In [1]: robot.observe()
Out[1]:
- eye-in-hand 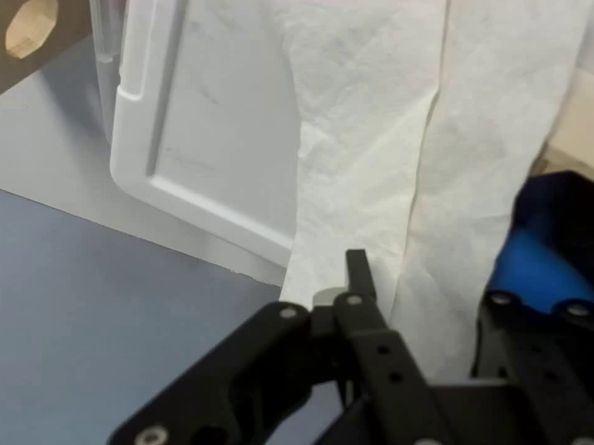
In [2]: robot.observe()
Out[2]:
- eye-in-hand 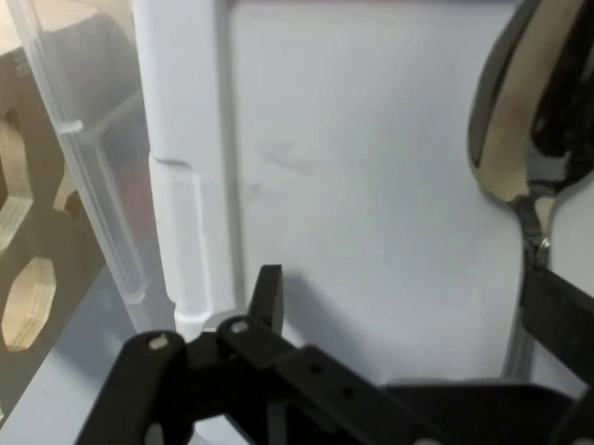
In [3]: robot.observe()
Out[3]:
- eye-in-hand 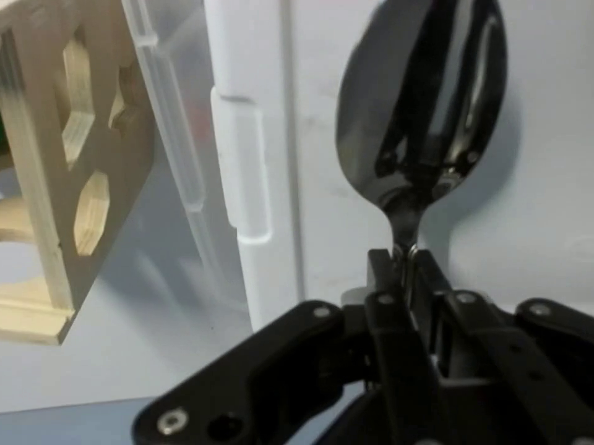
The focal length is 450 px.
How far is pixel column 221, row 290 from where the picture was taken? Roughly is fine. approximately 217 mm
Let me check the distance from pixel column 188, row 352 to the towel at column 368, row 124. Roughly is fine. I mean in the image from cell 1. approximately 385 mm
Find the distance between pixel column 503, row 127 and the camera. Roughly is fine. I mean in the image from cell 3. approximately 165 mm
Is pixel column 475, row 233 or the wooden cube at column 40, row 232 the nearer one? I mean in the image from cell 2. pixel column 475, row 233
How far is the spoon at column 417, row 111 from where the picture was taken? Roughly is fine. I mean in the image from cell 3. approximately 142 mm
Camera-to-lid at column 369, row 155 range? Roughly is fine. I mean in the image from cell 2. approximately 141 mm
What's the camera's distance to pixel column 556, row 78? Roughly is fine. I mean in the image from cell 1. approximately 125 mm
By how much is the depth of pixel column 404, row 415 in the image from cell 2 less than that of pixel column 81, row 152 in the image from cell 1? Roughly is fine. 402 mm
